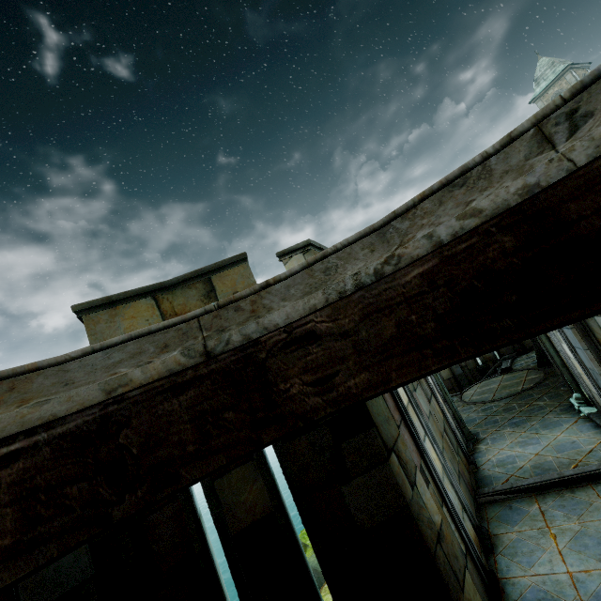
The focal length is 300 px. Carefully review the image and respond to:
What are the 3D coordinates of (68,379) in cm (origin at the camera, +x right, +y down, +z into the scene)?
(-91, 31, 118)

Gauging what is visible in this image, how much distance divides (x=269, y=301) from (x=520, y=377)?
14.9m

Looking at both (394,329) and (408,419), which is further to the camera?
(408,419)

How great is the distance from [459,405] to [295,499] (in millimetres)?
11480

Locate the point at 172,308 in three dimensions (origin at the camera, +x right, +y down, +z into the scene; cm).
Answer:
(-172, 11, 403)

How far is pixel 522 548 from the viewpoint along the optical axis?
16.1 ft

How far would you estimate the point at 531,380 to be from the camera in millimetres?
11758

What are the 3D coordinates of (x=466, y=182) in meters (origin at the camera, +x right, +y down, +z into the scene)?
(0.63, -0.45, 1.14)

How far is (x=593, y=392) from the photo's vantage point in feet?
23.7

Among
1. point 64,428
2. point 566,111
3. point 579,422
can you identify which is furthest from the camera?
point 579,422

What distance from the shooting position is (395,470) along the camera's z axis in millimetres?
3793

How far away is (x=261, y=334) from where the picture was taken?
1273 mm

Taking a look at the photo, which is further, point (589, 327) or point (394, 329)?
point (589, 327)

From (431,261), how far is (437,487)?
473 cm

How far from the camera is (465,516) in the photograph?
507 cm

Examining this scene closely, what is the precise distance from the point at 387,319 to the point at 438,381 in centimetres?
948

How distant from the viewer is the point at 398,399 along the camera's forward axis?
504cm

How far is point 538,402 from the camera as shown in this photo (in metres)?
9.69

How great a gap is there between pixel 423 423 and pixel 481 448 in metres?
4.55

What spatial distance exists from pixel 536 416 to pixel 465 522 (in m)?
5.82

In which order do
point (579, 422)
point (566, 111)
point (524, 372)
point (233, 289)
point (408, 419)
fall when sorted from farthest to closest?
point (524, 372)
point (579, 422)
point (408, 419)
point (233, 289)
point (566, 111)

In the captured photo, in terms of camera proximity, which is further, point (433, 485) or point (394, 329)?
point (433, 485)

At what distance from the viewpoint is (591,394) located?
729 cm
